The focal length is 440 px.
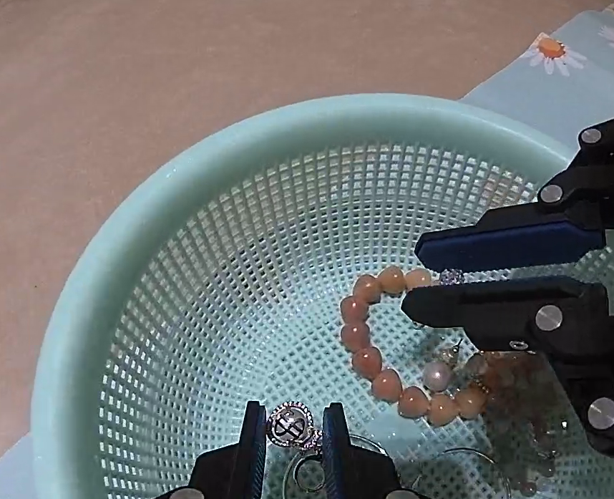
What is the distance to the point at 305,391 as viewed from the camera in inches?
6.64

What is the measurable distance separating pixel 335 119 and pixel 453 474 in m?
0.140

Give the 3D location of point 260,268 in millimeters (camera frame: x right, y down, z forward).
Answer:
(-19, 7, 180)

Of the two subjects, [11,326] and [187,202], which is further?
[11,326]

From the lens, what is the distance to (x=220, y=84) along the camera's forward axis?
11.35 inches

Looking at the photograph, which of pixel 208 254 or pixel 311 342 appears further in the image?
pixel 311 342

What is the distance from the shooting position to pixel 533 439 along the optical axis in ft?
0.497

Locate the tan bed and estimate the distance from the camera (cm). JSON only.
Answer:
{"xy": [4, 90], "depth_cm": 33.7}

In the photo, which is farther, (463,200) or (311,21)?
(311,21)

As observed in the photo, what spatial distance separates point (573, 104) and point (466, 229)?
8.53 inches

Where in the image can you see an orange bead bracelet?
(366, 342)

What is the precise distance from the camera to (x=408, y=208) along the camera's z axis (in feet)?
0.607

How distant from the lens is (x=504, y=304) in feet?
0.353

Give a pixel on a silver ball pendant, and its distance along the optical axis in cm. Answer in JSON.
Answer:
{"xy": [288, 426], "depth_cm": 11.8}

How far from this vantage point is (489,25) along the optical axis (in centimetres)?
32.7

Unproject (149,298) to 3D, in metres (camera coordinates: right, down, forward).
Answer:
(-0.050, 0.015, 0.134)

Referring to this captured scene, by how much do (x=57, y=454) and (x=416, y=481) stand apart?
126 millimetres

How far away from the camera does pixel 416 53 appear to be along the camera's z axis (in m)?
0.299

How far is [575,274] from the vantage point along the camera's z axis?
0.149m

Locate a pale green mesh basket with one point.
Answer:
(121, 300)

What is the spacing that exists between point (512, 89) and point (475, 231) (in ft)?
0.660
